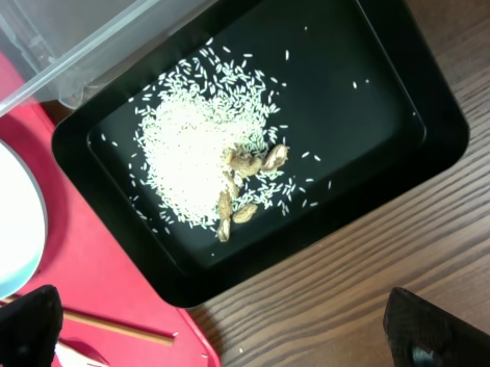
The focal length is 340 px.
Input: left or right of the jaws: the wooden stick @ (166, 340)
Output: left
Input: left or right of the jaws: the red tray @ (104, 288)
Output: left
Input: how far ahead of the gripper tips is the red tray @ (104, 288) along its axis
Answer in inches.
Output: about 7.4 inches
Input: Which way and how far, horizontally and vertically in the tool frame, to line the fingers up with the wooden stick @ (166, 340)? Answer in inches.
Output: 2.3 inches left / 8.8 inches down
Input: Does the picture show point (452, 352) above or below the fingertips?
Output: below
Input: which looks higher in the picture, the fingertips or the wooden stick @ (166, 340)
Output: the fingertips
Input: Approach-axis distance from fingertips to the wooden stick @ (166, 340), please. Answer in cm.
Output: about 17.3 centimetres
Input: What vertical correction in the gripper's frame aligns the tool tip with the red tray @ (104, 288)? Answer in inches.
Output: 6.6 inches down
